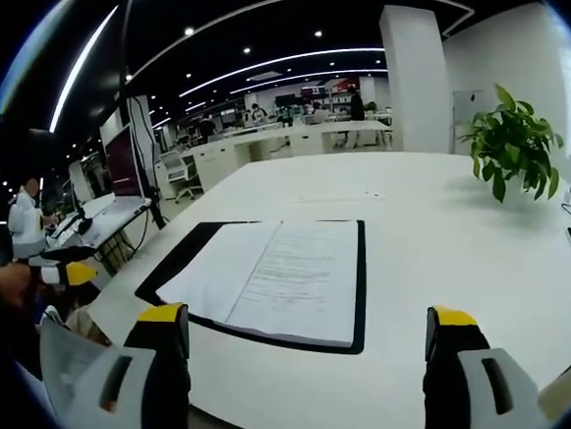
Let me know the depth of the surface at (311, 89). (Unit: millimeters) 4462 mm or so.
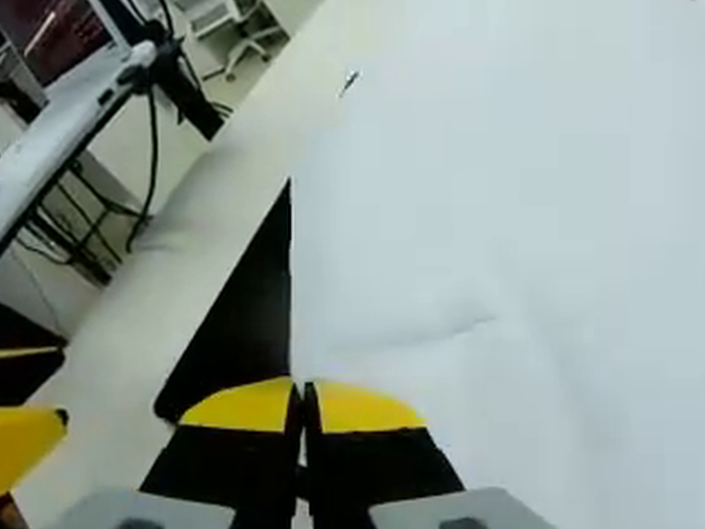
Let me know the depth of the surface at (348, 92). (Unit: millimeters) 376 mm or so.
